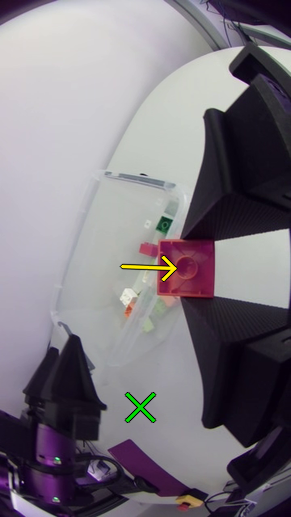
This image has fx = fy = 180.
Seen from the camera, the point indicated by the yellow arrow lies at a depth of 9.5 centimeters.
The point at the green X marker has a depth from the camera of 38.0 centimeters.
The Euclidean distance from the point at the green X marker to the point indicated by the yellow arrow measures 46.9 centimeters.
